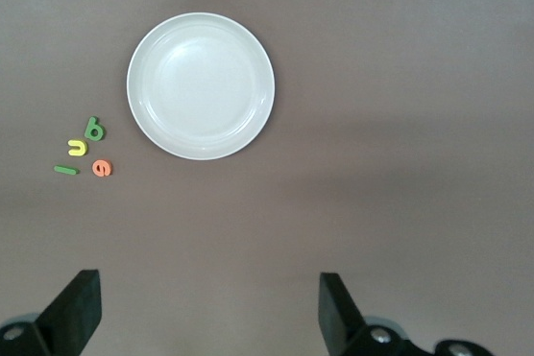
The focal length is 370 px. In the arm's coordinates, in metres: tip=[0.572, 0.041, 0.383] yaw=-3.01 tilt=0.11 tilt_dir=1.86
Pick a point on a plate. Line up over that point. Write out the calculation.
Plate: at (200, 79)
Going straight down, the gripper lands at: (222, 128)
Gap right in the image ≈ -0.030 m
Gap up in the image ≈ 0.070 m
Image right, in the arm's axes = (cos(yaw), sin(yaw)) = (cos(-3.01), sin(-3.01)) = (-0.991, -0.131)
Image up, in the arm's axes = (-sin(yaw), cos(yaw)) = (0.131, -0.991)
Move = gap right × image right + gap up × image up = -0.030 × (-0.991, -0.131) + 0.070 × (0.131, -0.991) = (0.039, -0.065) m
Target = tip + move = (0.572, 0.041) + (0.039, -0.065) = (0.611, -0.024) m
Length of the move = √(0.039² + (-0.065)²) = 0.076 m
Lined up before the move (within 0.02 m)? 0.076 ≥ 0.02, so no
